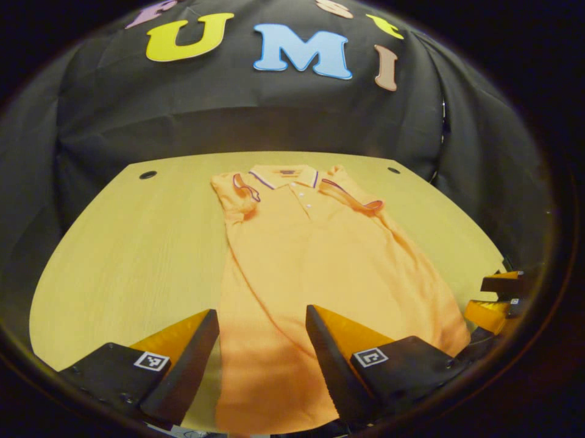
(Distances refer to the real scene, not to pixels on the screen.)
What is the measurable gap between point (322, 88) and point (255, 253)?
68.8 cm

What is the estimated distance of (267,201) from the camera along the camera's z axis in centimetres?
38.2

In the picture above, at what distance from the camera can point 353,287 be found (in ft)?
0.78

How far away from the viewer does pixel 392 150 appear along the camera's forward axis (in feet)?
2.60

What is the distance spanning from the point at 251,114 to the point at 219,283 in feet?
2.02

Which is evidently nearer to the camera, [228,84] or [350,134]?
[228,84]

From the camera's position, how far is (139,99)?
1.329ft

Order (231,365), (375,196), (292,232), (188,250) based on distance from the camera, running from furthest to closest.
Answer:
1. (375,196)
2. (292,232)
3. (188,250)
4. (231,365)

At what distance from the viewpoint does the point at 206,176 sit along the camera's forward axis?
46.0 cm

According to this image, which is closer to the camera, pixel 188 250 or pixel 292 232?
pixel 188 250

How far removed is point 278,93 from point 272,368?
77.2 cm

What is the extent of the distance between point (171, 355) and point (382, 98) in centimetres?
96.5

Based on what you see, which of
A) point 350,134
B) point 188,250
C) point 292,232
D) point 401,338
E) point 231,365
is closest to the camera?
point 231,365

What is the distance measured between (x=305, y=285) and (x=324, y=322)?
0.12 metres

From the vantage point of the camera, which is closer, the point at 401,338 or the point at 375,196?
the point at 401,338

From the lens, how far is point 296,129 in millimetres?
648

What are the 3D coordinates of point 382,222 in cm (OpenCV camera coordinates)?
(18.2, 0.6, 36.4)

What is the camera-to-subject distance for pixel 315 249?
0.942ft

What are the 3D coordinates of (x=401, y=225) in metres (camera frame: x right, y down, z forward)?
(0.236, 0.015, 0.374)

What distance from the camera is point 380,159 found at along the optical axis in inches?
31.05

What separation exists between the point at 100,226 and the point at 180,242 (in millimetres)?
211

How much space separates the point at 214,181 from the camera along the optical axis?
1.339 feet

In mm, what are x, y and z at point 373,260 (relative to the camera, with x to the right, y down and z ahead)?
(129, 71, 280)
